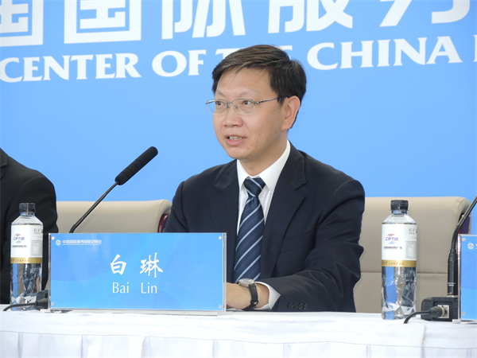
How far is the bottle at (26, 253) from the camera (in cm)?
377.0
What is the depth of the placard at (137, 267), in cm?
357.0
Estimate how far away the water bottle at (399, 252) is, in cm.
340.0
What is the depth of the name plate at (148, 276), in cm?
357.0
